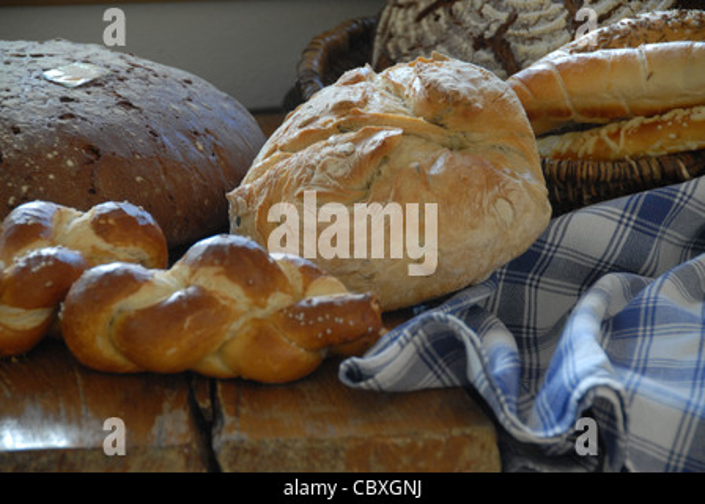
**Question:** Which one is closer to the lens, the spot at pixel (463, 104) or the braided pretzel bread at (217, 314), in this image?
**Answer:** Out of the spot at pixel (463, 104) and the braided pretzel bread at (217, 314), closest to the camera is the braided pretzel bread at (217, 314).

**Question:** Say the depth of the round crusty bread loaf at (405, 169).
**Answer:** By my estimate, the round crusty bread loaf at (405, 169) is 70.5 centimetres from the camera.

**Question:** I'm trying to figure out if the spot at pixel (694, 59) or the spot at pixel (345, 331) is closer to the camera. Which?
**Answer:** Of the spot at pixel (694, 59) and the spot at pixel (345, 331), the shallower in depth is the spot at pixel (345, 331).

